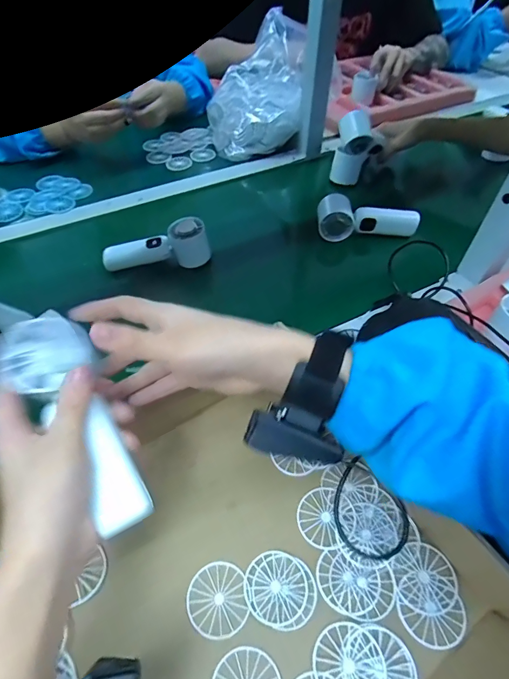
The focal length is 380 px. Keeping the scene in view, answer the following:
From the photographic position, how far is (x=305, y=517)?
34.0cm

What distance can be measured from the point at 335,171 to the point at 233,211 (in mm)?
269

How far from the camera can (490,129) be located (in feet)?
1.97

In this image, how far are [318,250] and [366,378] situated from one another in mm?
689

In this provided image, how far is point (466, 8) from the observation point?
41.03 inches

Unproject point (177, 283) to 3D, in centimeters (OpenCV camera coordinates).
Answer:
(-13.5, -9.8, 66.1)

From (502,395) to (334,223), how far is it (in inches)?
17.08

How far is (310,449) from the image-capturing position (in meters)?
0.28

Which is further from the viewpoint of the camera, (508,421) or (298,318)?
(298,318)

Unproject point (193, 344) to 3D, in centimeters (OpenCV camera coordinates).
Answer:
(-4.1, 0.3, 25.6)

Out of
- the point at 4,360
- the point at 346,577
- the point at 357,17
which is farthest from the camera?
the point at 357,17

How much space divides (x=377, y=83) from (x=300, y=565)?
981 millimetres

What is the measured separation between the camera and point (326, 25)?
0.62 metres

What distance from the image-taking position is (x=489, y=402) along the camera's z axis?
0.737ft

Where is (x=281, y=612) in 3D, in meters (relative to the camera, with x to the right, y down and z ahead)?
(0.021, 0.214, 0.296)

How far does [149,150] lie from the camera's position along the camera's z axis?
32.43 inches

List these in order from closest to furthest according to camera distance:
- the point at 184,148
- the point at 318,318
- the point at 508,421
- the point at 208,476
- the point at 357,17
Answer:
the point at 508,421 → the point at 208,476 → the point at 184,148 → the point at 318,318 → the point at 357,17

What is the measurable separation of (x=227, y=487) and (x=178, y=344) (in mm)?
212

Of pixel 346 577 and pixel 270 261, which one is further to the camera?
pixel 270 261

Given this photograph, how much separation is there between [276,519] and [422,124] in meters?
0.66

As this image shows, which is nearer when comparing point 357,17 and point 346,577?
point 346,577

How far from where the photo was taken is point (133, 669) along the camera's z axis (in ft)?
0.69

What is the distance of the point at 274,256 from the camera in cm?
92.8
